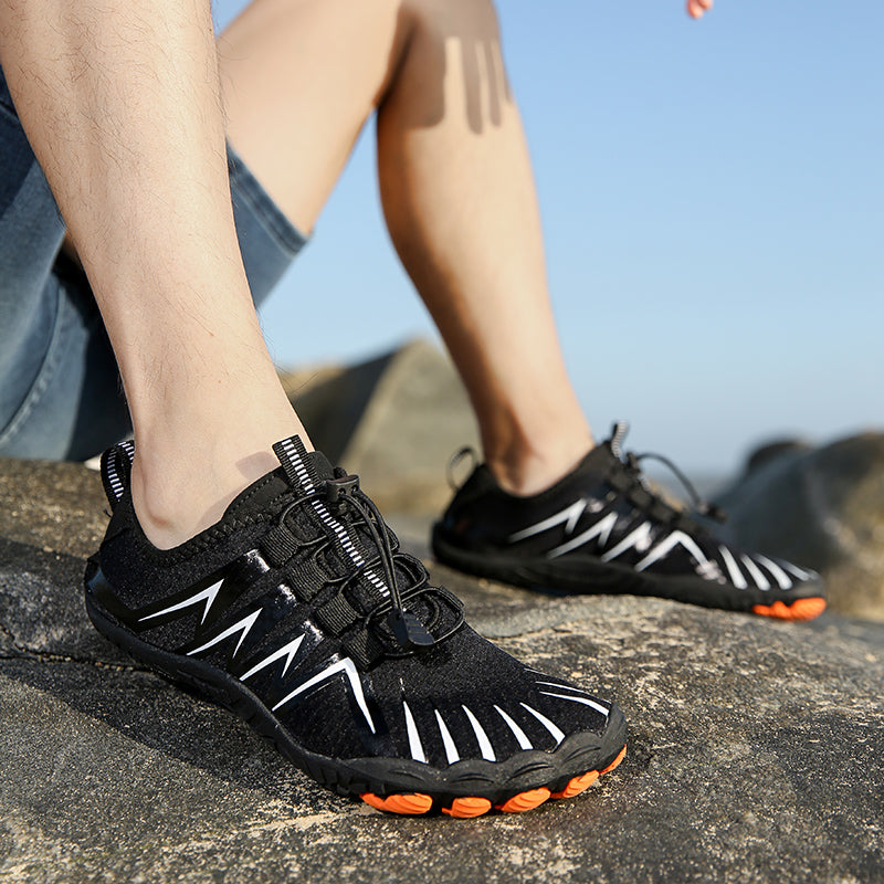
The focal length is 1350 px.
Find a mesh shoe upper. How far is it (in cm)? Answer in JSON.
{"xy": [330, 629], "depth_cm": 59.7}
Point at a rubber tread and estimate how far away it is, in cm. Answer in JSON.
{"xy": [377, 769], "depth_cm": 55.6}
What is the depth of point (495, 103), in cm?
88.7
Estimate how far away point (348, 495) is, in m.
0.623
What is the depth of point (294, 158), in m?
0.841
